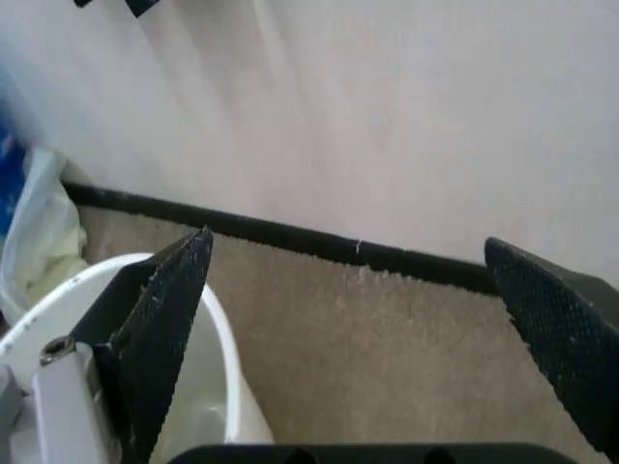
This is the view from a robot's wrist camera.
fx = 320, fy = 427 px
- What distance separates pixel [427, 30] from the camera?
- Its depth is about 12.2in.
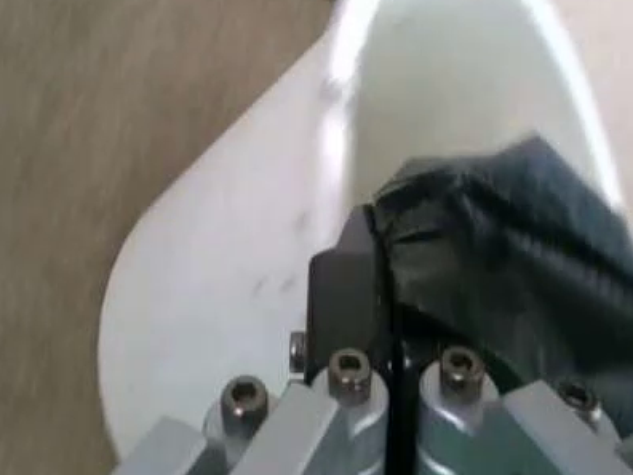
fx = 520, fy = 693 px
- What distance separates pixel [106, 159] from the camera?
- Its depth is about 15.6in.
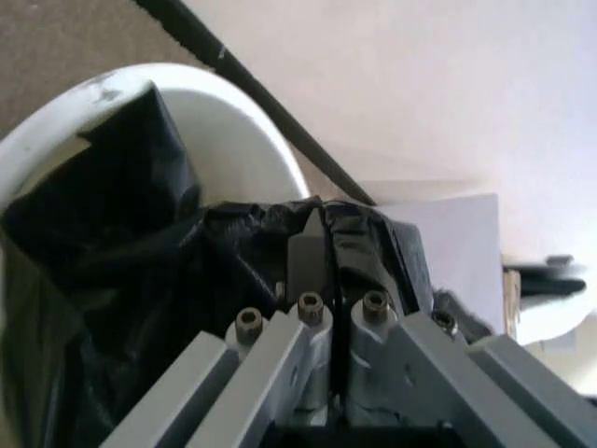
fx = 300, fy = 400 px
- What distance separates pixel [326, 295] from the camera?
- Its depth is about 4.1in.
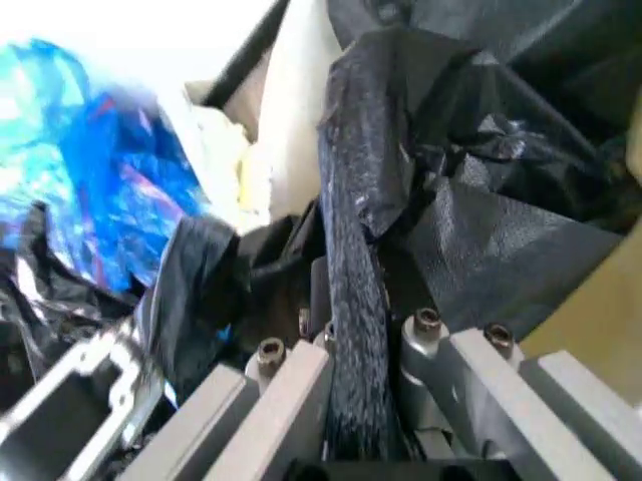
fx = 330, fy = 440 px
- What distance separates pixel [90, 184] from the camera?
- Its depth is about 22.1in.
